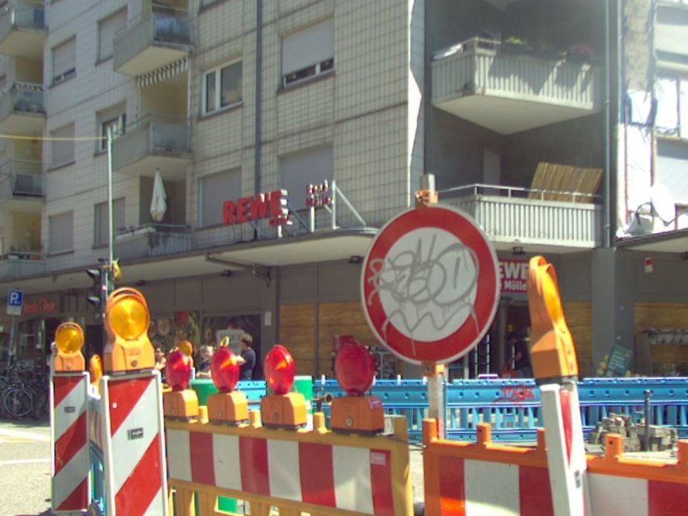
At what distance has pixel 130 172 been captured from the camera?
2084 centimetres

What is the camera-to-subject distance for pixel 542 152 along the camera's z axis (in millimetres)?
17797

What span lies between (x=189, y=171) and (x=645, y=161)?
34.4ft

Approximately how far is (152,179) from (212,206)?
1.78 meters

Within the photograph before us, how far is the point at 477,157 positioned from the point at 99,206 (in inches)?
444

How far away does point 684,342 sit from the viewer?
86.4 inches

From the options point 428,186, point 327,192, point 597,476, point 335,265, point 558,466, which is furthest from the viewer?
point 335,265

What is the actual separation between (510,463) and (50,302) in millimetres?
17890

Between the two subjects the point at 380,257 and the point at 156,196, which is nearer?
the point at 380,257

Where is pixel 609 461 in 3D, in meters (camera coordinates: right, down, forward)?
(4.00, 3.01, 12.27)

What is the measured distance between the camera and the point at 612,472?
36.2 ft

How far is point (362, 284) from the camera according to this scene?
16.6 m

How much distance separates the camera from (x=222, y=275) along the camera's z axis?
63.2ft

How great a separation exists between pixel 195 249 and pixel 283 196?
4.77 m

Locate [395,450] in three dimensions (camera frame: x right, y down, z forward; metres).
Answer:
(0.79, 2.95, 12.35)

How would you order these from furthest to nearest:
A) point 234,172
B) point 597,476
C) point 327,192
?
point 234,172
point 327,192
point 597,476

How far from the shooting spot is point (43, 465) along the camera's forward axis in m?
10.6

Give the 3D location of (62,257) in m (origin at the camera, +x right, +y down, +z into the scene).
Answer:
(-8.77, -0.04, 23.82)

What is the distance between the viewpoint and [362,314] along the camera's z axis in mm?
16594

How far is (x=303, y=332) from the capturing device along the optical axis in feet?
57.7

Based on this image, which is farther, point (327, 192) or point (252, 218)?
point (252, 218)

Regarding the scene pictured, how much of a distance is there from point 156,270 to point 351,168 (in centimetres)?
562

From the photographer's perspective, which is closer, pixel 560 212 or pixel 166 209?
pixel 560 212
